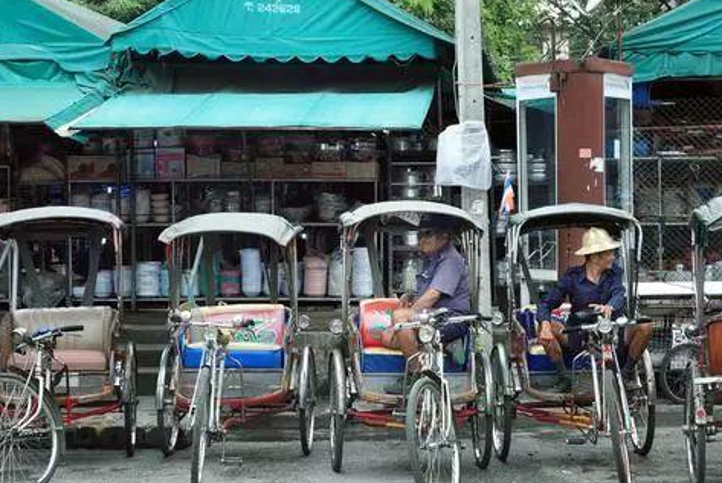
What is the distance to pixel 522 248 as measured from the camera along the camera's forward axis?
10.6 m

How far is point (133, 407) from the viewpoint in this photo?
10307 mm

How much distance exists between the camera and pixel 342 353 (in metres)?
9.51

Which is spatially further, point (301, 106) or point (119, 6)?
point (119, 6)

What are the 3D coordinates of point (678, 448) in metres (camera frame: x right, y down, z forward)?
(2.69, 1.75, 10.51)

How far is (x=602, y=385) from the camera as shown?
8.66m

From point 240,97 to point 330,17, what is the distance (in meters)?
1.54

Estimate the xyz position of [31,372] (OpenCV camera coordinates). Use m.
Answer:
(-2.39, 0.95, 9.13)

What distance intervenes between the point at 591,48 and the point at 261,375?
22.4ft

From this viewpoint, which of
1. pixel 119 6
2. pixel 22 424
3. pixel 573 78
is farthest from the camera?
pixel 119 6

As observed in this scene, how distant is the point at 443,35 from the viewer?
14958 mm

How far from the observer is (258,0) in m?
15.6

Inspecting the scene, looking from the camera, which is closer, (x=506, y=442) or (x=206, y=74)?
(x=506, y=442)

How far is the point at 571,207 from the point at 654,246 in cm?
642

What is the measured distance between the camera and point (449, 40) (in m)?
14.9

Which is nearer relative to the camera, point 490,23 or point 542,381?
point 542,381

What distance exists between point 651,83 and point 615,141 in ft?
11.1

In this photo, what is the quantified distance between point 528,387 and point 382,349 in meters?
1.15

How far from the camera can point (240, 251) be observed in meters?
15.2

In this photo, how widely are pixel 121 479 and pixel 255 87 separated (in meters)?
7.47

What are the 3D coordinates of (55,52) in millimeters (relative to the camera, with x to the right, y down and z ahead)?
(-3849, -2378, 15934)

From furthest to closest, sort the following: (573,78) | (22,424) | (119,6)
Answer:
(119,6)
(573,78)
(22,424)

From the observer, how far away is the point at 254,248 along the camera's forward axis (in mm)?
15150
